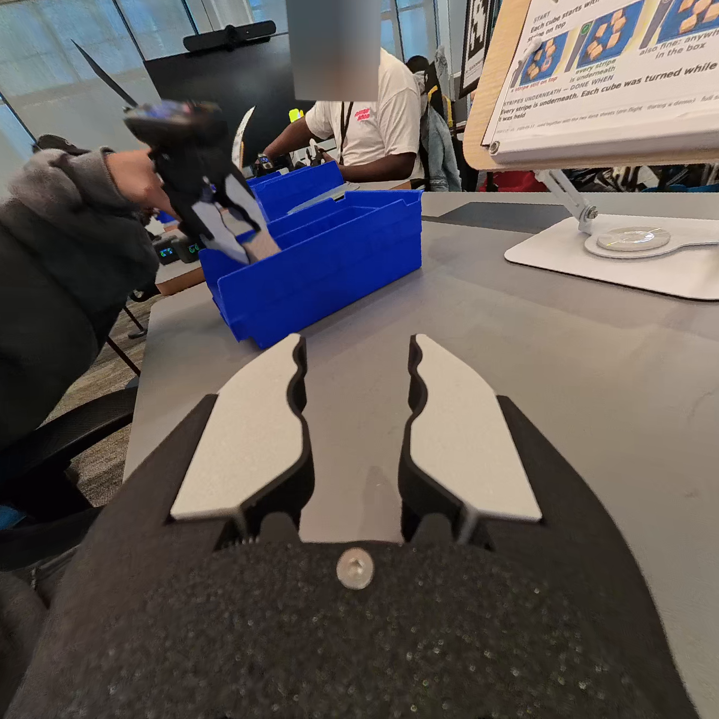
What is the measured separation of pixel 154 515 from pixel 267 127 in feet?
13.922

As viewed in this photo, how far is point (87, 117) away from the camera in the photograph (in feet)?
11.603

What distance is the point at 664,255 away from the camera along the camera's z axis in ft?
1.017

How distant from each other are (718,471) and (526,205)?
526 millimetres

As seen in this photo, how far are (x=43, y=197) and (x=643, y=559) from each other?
58.9cm

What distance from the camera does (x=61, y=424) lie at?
0.388m

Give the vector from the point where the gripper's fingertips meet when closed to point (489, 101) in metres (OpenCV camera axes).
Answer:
(0.146, -0.278, 0.192)

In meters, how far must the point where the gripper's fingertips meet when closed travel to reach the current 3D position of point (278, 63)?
4.353

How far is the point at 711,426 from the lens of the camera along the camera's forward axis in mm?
174

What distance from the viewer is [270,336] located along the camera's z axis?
0.377 m

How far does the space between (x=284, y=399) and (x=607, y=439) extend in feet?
0.661

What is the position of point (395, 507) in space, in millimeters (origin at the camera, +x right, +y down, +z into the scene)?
(22, 91, 186)

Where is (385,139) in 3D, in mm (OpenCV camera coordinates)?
(100, -860, 1180)

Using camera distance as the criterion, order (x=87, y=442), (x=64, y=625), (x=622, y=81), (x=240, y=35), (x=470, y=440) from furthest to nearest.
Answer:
(x=240, y=35)
(x=87, y=442)
(x=622, y=81)
(x=470, y=440)
(x=64, y=625)

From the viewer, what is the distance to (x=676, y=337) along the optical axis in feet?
0.759

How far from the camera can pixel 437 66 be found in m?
1.124

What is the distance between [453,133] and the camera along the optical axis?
4.242ft

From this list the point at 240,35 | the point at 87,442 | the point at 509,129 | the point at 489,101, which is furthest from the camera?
the point at 240,35

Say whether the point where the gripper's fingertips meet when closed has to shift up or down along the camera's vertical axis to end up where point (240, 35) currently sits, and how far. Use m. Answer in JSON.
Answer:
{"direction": "up", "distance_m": 3.030}

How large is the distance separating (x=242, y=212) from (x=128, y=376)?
87.17 inches

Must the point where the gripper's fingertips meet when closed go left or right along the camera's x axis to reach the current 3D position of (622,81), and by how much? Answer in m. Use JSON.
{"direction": "right", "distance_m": 0.203}

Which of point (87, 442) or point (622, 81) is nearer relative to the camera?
point (622, 81)

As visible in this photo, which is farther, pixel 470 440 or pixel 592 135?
pixel 592 135

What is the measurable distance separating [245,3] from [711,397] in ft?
17.992

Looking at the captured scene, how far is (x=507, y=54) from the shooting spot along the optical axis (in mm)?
317

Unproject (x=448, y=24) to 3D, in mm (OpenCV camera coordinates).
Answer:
(1343, -5053, 4556)

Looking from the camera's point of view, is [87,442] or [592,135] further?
[87,442]
